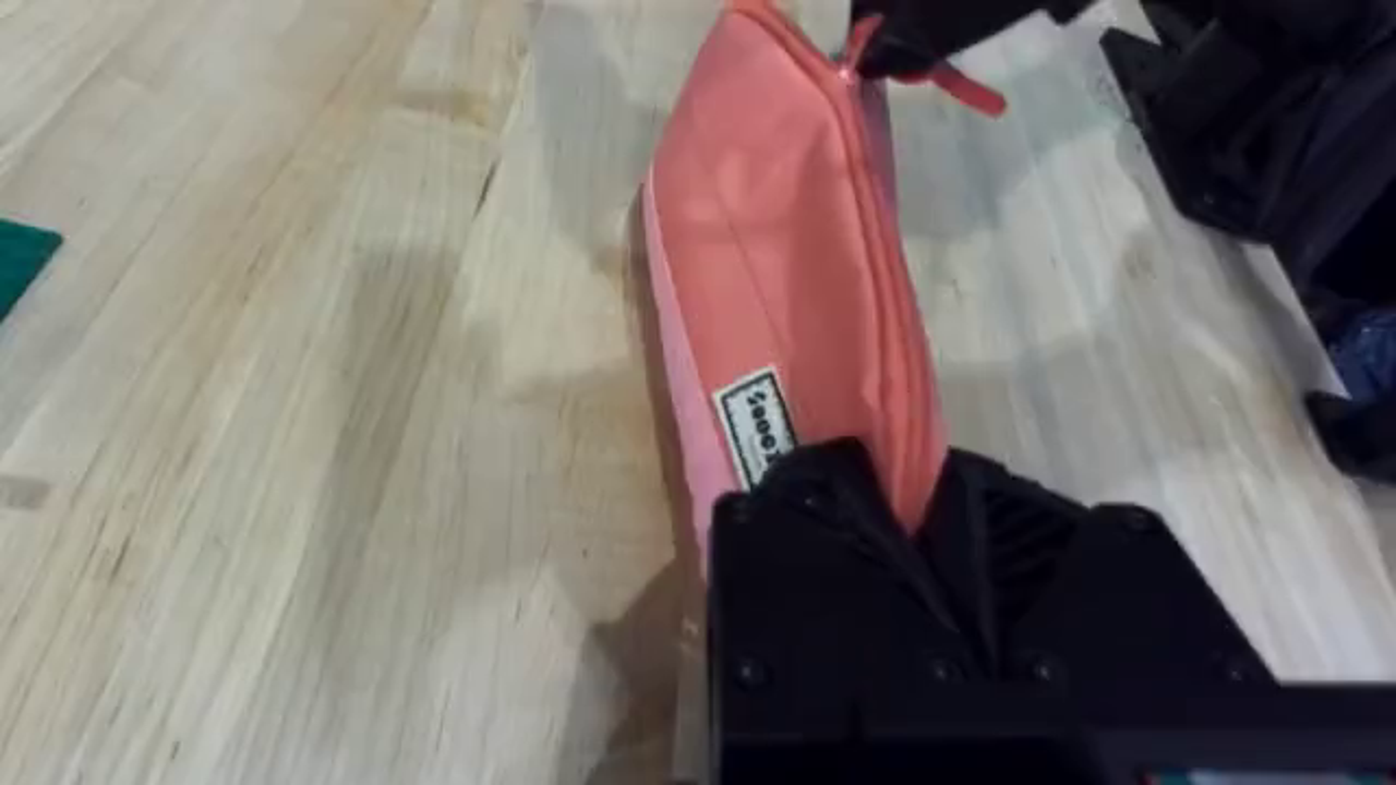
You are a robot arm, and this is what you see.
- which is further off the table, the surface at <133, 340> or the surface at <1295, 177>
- The surface at <1295, 177>
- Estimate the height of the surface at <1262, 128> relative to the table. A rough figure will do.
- 4 cm
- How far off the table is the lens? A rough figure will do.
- 22 cm
